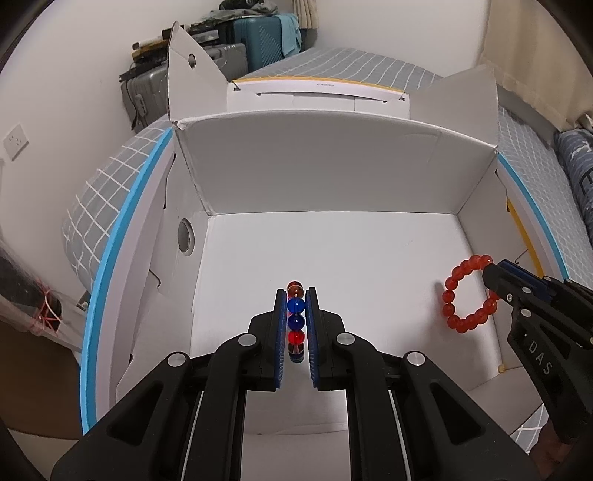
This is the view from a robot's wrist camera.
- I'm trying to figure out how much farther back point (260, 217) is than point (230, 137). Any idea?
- by 7.7cm
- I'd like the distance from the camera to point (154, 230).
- Its depth is about 12.9cm.
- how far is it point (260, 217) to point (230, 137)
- My estimate is 9.9cm.
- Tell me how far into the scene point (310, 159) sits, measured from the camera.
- Looks like 19.3cm.
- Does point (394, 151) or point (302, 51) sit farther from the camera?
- It's point (302, 51).
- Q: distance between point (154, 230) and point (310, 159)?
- Around 14.0cm.
